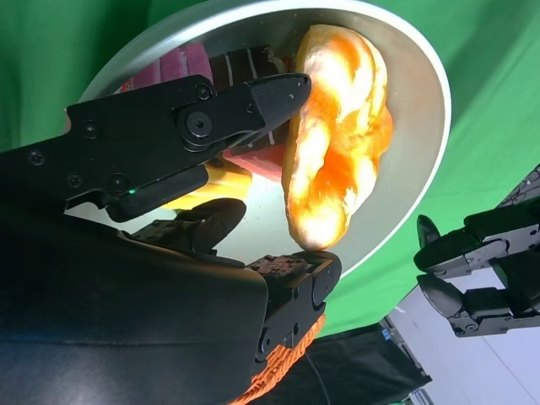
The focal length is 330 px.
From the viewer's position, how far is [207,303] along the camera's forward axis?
2.57 inches

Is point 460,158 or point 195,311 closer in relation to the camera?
point 195,311

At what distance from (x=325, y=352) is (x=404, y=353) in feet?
0.94

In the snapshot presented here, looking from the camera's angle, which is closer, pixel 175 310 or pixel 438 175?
pixel 175 310

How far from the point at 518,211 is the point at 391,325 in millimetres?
1011

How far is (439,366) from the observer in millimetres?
2262

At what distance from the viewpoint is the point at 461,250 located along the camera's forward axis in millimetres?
243

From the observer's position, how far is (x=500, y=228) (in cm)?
23.6

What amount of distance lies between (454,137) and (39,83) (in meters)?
0.36

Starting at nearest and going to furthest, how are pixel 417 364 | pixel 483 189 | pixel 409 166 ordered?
pixel 409 166 → pixel 483 189 → pixel 417 364

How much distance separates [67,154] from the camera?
65mm

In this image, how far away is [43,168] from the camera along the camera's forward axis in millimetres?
62

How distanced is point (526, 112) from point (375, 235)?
270 millimetres

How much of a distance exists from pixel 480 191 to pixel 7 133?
1.682 feet

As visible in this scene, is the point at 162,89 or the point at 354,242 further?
the point at 354,242

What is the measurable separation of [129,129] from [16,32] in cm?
12.8

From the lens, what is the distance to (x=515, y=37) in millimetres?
279

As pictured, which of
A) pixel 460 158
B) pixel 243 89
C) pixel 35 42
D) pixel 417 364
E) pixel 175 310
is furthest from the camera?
pixel 417 364

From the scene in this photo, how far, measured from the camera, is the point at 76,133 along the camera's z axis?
0.07 m

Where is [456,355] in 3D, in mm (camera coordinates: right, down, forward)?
(1211, 1032, 2171)

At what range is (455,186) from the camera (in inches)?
16.39

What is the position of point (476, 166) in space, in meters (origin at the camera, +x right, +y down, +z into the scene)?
(0.249, -0.044, 0.402)

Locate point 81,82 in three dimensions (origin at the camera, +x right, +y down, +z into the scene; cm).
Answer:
(-10.1, -6.2, 16.8)
